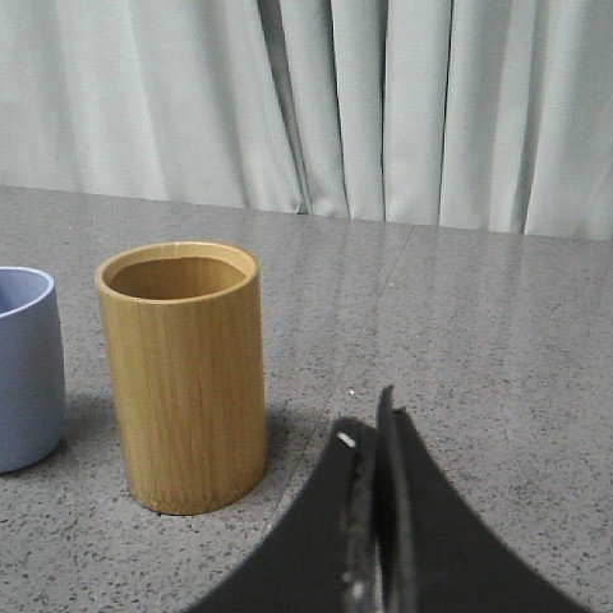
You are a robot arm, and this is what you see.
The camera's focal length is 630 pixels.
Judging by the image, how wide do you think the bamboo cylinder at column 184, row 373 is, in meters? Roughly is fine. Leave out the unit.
0.08

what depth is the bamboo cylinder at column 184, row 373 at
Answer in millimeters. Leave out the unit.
309

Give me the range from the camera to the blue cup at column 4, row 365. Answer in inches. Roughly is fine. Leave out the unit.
13

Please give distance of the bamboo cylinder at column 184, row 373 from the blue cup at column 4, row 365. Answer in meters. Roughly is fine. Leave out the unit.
0.11

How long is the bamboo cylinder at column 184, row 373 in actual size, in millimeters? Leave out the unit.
152

